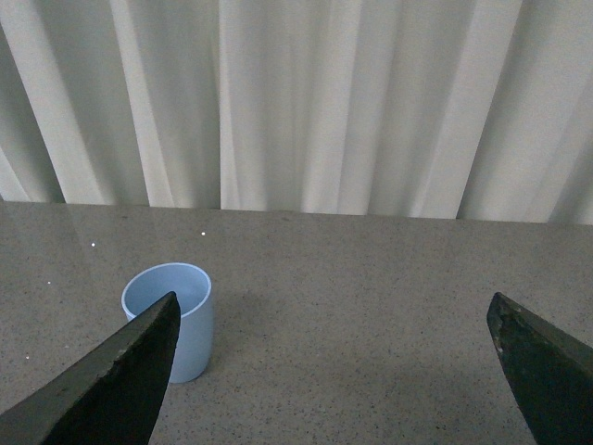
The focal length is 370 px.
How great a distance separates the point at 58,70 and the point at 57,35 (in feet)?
0.152

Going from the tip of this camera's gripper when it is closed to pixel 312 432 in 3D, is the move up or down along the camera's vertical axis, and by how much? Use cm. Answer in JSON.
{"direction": "down", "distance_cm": 16.1}

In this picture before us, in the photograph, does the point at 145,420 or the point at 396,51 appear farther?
the point at 396,51

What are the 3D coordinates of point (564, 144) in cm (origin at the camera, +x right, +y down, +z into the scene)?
(42.5, -13.3, 58.0)

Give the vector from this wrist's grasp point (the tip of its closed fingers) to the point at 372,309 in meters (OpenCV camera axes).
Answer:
(0.087, 0.081, 0.364)

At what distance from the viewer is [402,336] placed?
1.406ft

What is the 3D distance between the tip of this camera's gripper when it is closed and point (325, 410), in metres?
0.288

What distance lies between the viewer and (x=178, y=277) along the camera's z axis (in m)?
0.370

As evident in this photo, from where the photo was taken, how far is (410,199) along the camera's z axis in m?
0.663

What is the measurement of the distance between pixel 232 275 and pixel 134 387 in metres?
0.441

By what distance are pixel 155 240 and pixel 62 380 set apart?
1.788 feet

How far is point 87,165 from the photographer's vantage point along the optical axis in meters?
0.617

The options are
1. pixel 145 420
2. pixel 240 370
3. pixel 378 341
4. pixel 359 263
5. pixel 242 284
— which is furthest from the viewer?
pixel 359 263

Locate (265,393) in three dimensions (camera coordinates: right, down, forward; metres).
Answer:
(-0.030, 0.162, 0.360)

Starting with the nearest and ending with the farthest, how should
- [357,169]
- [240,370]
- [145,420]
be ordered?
[145,420]
[240,370]
[357,169]

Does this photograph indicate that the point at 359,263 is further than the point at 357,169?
No

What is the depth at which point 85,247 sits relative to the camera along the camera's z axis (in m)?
0.562

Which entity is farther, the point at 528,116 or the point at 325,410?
the point at 528,116

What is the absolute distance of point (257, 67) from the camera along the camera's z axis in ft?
1.742

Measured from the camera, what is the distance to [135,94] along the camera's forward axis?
1.771 feet

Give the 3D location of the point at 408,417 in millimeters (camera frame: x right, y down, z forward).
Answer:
(105, 177, 343)

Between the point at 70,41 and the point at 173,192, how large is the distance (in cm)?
26.0

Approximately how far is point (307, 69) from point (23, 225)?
529 mm

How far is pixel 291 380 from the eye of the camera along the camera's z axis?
1.224ft

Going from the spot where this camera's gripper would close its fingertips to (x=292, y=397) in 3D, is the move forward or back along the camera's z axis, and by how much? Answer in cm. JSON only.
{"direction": "forward", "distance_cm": 25.6}

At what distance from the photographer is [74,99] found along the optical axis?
0.556m

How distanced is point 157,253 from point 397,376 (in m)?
0.374
